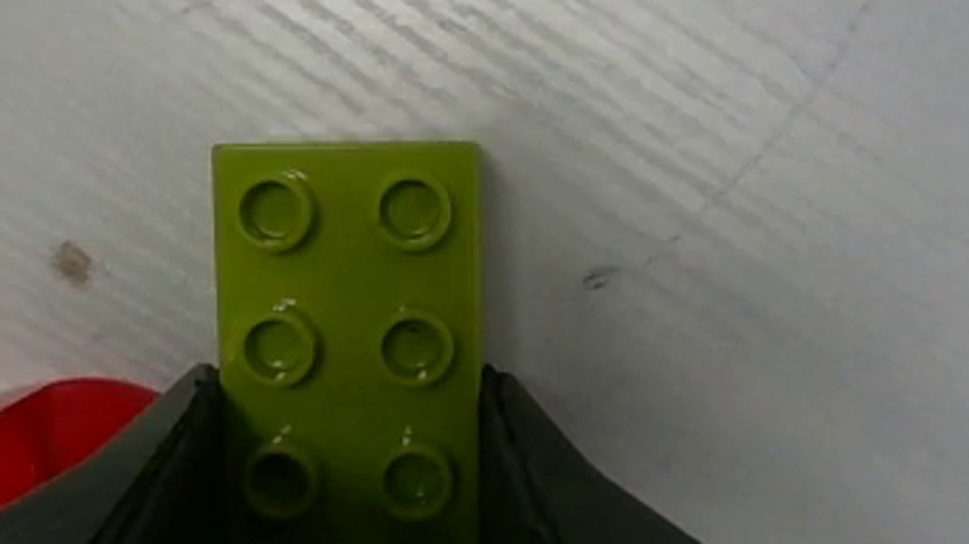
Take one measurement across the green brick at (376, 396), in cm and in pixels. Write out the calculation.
True span ≈ 3.1 cm
Edge pixels: (228, 399), (476, 395)
Span in the image = √((476 − 228)² + (399 − 395)²) = 248 px
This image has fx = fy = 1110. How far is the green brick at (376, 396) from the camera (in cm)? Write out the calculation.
Distance = focal length × true span / span in the image = 1110 × 3.1 / 248 = 13.9 cm
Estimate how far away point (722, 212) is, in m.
0.149
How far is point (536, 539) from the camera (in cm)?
9.1
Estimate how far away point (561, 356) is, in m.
0.153
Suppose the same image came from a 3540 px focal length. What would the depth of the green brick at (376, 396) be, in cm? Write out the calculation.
Distance = focal length × true span / span in the image = 3540 × 3.1 / 248 = 44.2 cm
